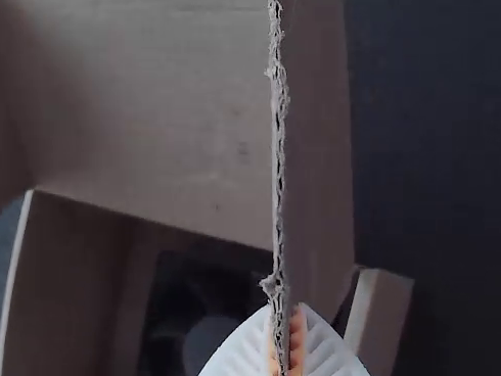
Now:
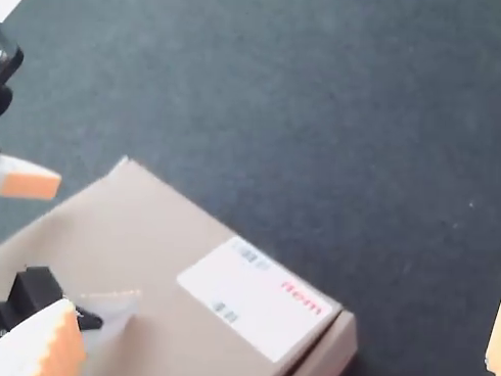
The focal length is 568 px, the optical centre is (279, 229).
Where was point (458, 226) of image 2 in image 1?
out of view
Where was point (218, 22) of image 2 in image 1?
out of view
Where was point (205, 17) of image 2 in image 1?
out of view
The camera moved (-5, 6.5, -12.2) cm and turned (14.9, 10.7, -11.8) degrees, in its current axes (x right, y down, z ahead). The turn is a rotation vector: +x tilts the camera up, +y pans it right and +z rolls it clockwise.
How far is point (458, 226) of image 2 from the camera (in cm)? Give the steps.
Match in image 1: out of view, so can't triangulate
Depth by eye ≈ 38.6 cm
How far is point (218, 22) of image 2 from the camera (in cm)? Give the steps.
Match in image 1: out of view, so can't triangulate
Depth by eye ≈ 51.8 cm
